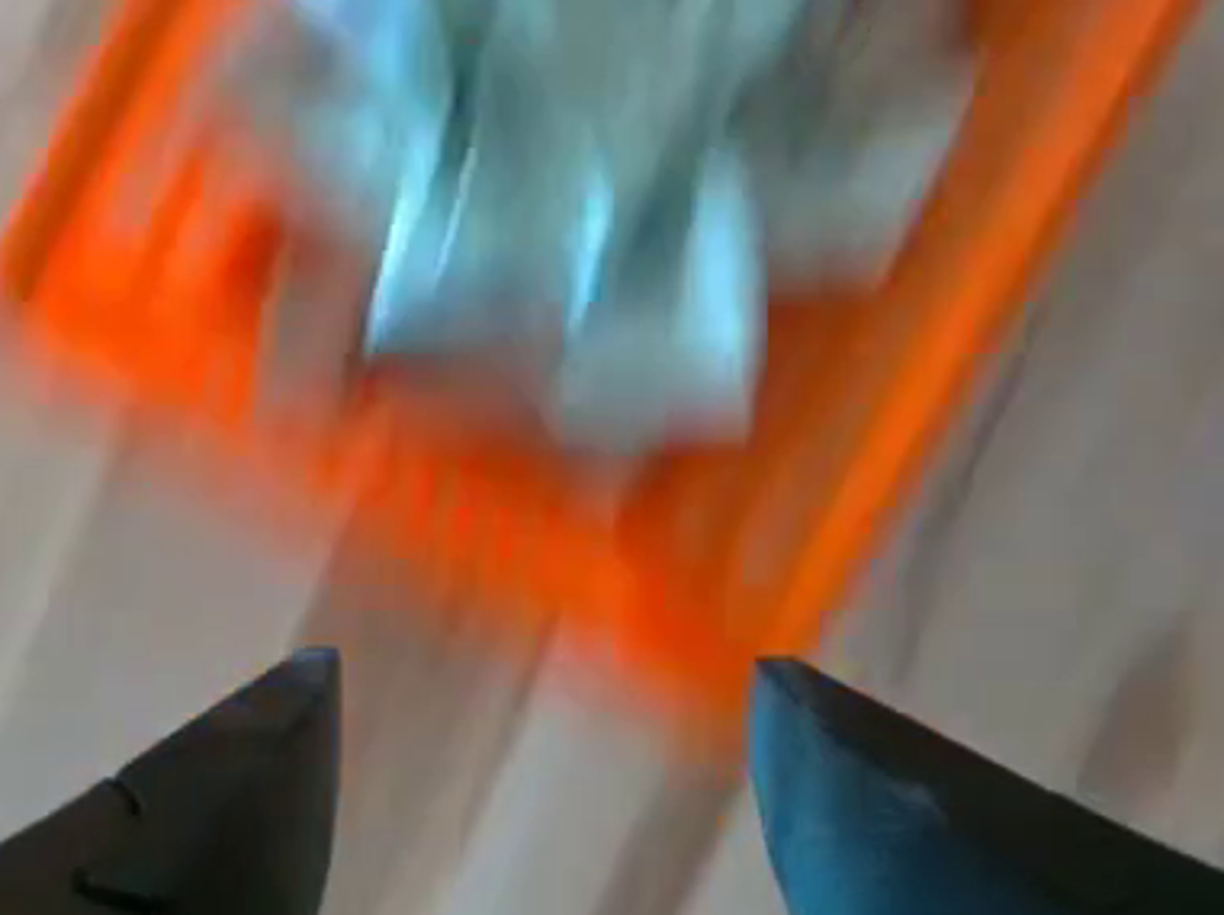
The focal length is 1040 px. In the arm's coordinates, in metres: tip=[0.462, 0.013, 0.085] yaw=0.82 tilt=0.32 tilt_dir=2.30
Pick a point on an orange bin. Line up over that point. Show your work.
Orange bin: pixel (692, 573)
Spot straight below the gripper: (511, 625)
Error right in the picture ≈ 0.026 m
Error up in the picture ≈ 0.012 m
Picture right, in the arm's axes = (cos(yaw), sin(yaw)) = (cos(0.82), sin(0.82)) = (0.682, 0.731)
Picture up, in the arm's axes = (-sin(yaw), cos(yaw)) = (-0.731, 0.682)
Move = error right * picture right + error up * picture up = 0.026 * (0.682, 0.731) + 0.012 * (-0.731, 0.682) = (0.009, 0.027) m
Goal = tip + move = (0.462, 0.013) + (0.009, 0.027) = (0.471, 0.040) m
Length of the move = sqrt(0.009^2 + 0.027^2) = 0.028 m
Lined up before moving (within 0.02 m)? 0.028 >= 0.02, so no
